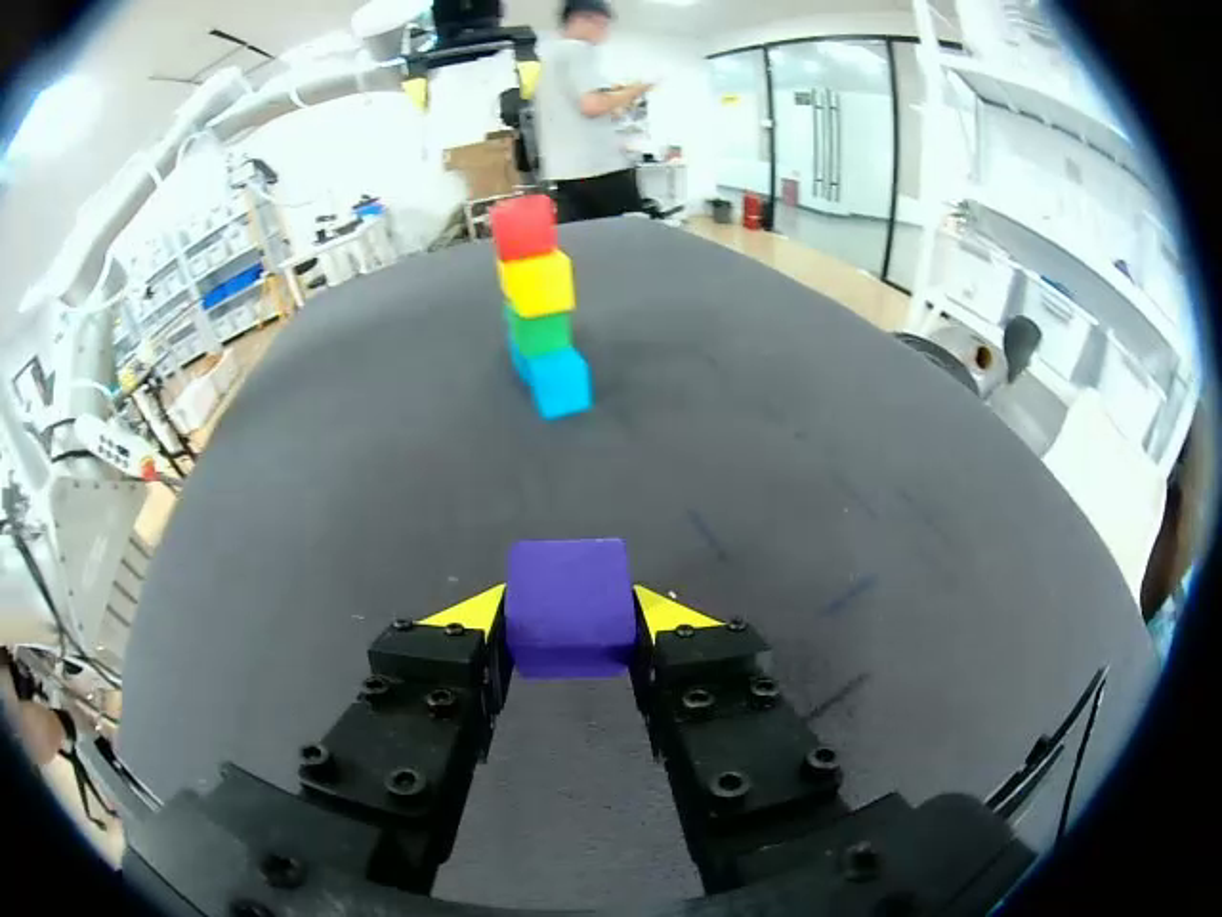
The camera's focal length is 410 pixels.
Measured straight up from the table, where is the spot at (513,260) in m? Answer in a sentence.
The spot at (513,260) is 0.090 m above the table.

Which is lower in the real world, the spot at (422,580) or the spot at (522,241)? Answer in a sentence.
The one that's lower is the spot at (422,580).

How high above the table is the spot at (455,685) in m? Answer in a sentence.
Relative to the table, the height of the spot at (455,685) is 0.073 m.

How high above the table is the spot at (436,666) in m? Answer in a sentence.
Measured up from the table, the spot at (436,666) is at 0.076 m.

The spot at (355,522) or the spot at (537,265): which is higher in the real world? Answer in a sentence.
Of the spot at (355,522) and the spot at (537,265), the spot at (537,265) is higher.

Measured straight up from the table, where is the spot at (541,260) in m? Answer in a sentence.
Measured up from the table, the spot at (541,260) is at 0.089 m.

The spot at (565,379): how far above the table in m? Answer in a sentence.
Relative to the table, the height of the spot at (565,379) is 0.022 m.

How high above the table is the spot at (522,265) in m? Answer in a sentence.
The spot at (522,265) is 0.088 m above the table.

